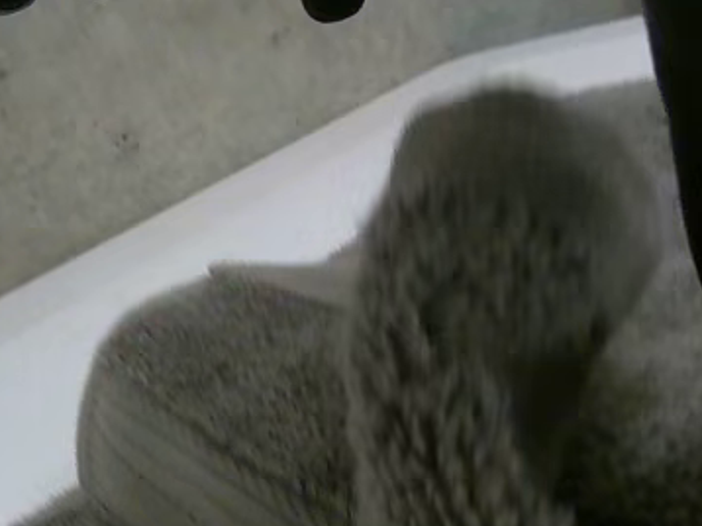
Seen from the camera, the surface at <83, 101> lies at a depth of 67 centimetres.
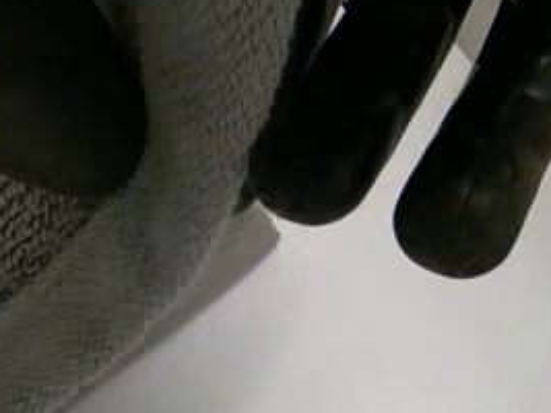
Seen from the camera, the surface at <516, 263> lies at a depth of 49 centimetres.
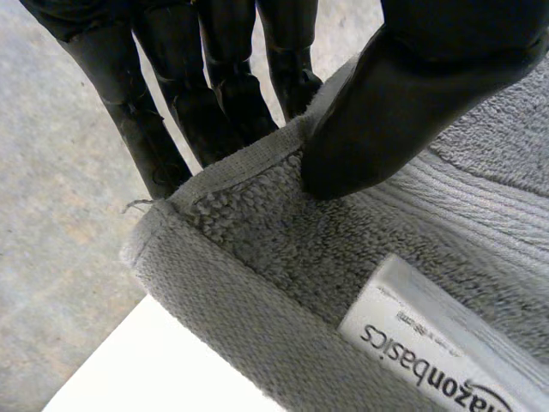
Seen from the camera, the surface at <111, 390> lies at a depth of 38 centimetres.
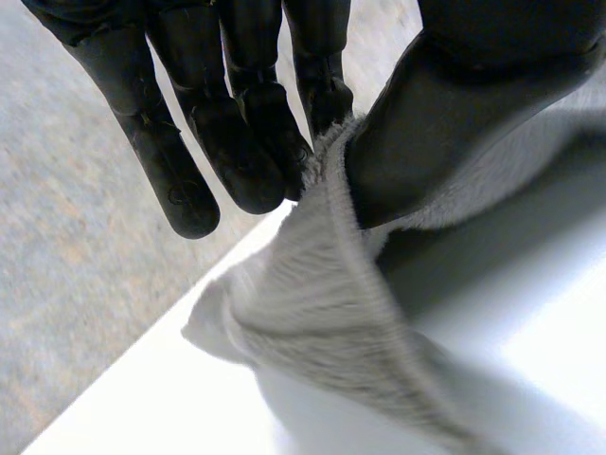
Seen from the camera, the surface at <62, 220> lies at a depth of 48 centimetres.
